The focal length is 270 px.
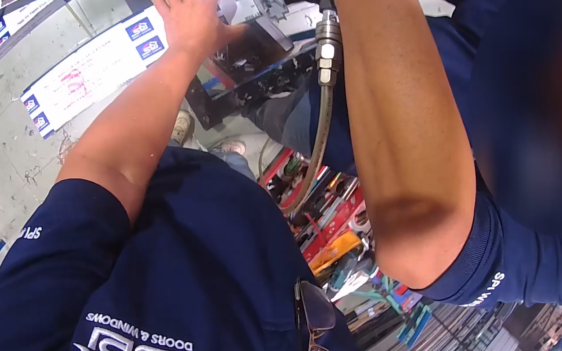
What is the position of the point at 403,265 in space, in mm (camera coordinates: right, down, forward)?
(108, 75, 205)

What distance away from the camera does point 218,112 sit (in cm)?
52.4

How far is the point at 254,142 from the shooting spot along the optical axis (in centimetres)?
146.6

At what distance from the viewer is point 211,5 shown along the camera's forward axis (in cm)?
36.2

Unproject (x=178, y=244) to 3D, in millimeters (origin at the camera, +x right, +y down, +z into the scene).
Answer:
(-85, 59, 212)

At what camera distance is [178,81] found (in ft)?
1.058

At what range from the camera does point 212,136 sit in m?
1.346

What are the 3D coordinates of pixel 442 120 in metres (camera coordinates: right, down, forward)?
(0.110, -0.036, 0.155)

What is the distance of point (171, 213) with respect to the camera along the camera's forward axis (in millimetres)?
266

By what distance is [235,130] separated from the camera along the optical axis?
1414 mm

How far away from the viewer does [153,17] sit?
36.2 cm

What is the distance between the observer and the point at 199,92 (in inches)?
19.27
